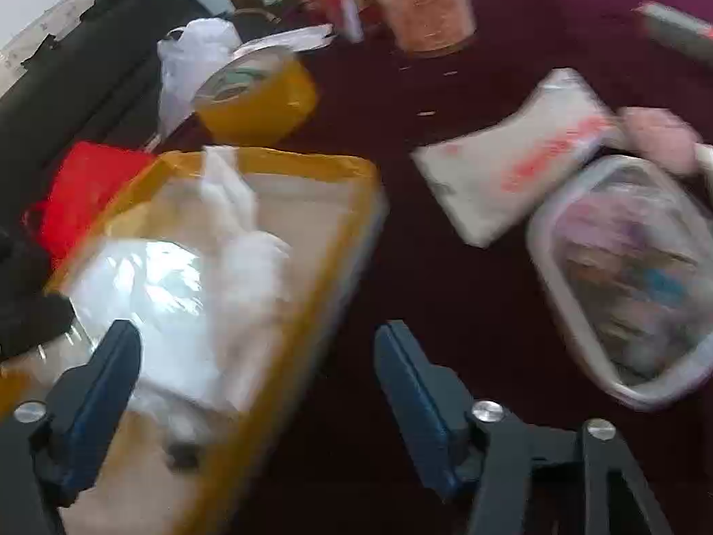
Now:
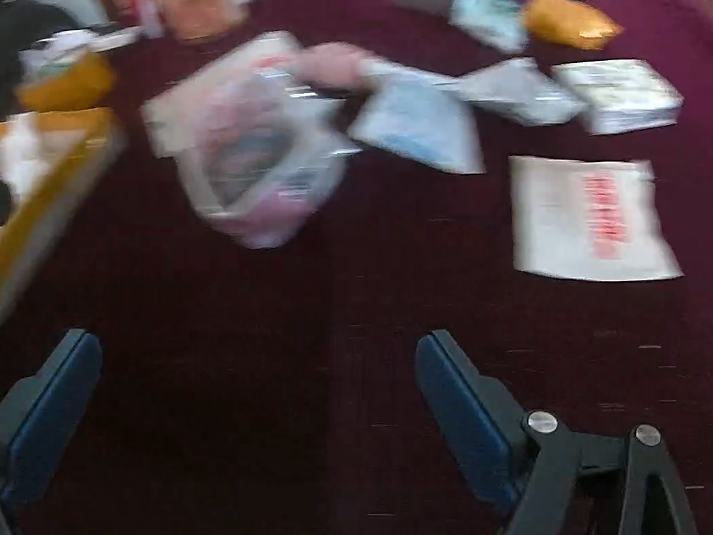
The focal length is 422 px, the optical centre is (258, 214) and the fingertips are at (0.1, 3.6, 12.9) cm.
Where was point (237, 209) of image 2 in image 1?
[658, 391]
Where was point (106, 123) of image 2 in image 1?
[370, 183]
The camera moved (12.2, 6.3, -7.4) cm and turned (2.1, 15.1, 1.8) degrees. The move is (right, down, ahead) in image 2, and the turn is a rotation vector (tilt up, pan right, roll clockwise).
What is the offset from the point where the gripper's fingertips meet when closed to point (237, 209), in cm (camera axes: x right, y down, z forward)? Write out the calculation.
Same point in image 1: (658, 391)
Lens distortion: too large to triangulate
Depth ≈ 19.3 cm
Right of the camera = (x − centre x) × depth ÷ focal length = (237 − 258) × 19.3 ÷ 422 = -1.0 cm
Down from the camera = (y − centre y) × depth ÷ focal length = (209 − 214) × 19.3 ÷ 422 = -0.2 cm
From the fingertips = (right, down, depth) − fingertips = (-1.0, -0.2, 19.3) − (0.1, 3.6, 12.9) = (-1.1, -3.8, 6.4) cm
Between the fingers? no
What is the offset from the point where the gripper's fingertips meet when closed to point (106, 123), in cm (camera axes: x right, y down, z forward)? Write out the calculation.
Same point in image 1: (370, 183)
Lens distortion: too large to triangulate
Depth ≈ 31.4 cm
Right of the camera ≈ -12.1 cm
Down from the camera ≈ -7.2 cm
From the fingertips = (right, down, depth) − fingertips = (-12.1, -7.2, 31.4) − (0.1, 3.6, 12.9) = (-12.2, -10.8, 18.5) cm
Between the fingers? no
